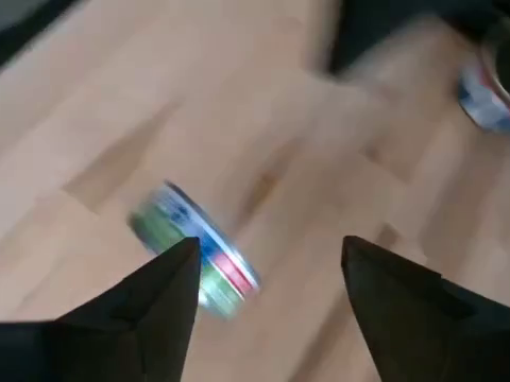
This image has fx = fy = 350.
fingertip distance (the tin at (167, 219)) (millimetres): 89
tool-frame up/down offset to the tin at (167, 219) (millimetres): down 22
